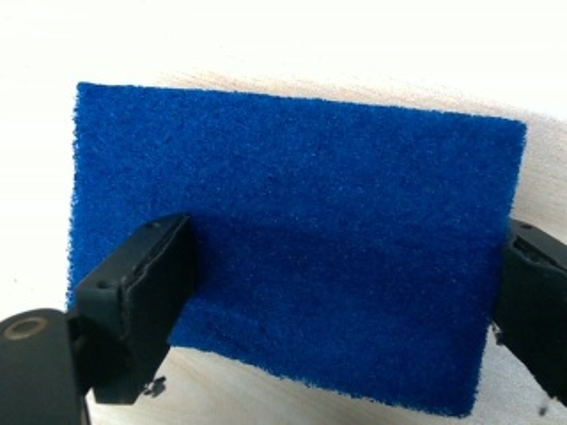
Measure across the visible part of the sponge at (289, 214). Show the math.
Physical span ≈ 6.9 cm
Endpoints: (272, 372), (302, 99)
Span in the image = √((302 − 272)² + (372 − 99)²) = 275 px
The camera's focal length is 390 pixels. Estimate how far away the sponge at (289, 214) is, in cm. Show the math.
Depth = focal length × physical span ÷ span in the image = 390 × 6.9 ÷ 275 = 9.8 cm
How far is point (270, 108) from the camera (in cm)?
9.2
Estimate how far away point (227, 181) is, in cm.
9.6
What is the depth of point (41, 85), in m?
0.142
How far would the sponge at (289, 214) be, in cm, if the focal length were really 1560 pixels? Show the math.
Depth = focal length × physical span ÷ span in the image = 1560 × 6.9 ÷ 275 = 39.1 cm
